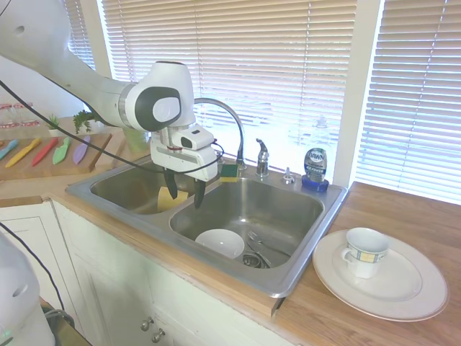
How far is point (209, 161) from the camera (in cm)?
63.0
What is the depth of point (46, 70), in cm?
39.9
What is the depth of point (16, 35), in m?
0.33
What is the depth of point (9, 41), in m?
0.33
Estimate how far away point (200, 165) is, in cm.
63.0
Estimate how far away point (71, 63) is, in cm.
48.4
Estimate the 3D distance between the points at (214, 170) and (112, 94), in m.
0.26
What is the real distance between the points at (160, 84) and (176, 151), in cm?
16.2
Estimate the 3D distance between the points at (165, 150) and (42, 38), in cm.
37.7
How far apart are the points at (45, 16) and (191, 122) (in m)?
0.33
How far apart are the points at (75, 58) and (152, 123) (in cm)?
16.8
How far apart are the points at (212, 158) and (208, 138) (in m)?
0.05
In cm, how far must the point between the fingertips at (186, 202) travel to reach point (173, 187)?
5.4
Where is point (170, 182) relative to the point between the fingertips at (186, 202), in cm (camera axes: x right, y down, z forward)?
-4.3, -5.2, -0.6
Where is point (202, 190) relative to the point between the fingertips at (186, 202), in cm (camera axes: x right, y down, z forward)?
4.7, -3.4, -4.9
